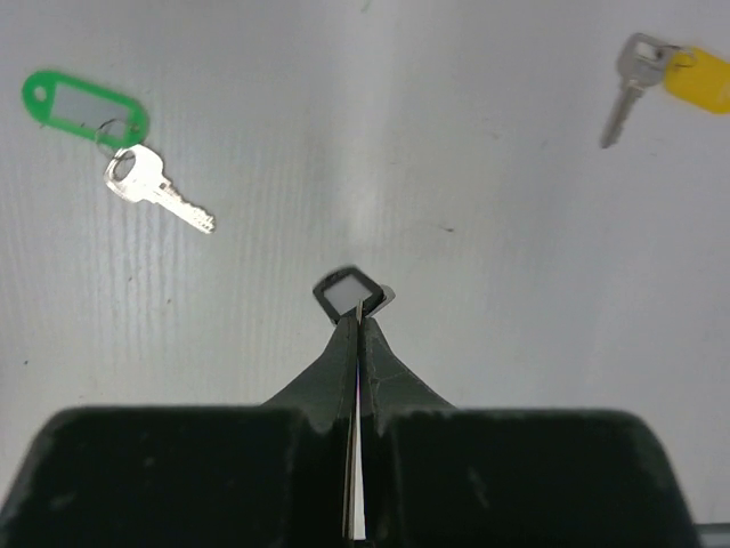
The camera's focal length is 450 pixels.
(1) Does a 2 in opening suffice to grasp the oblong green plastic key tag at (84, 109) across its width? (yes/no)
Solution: Yes.
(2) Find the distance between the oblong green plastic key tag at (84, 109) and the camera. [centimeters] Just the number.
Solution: 18.6
